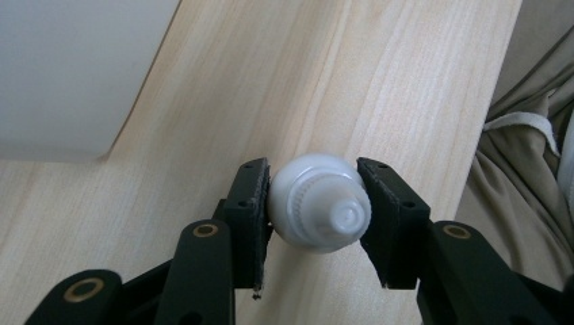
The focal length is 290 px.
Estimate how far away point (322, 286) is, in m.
0.138
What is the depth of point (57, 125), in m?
0.095
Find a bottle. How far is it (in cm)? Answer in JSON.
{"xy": [317, 201], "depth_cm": 7.8}
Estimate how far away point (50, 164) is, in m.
0.133
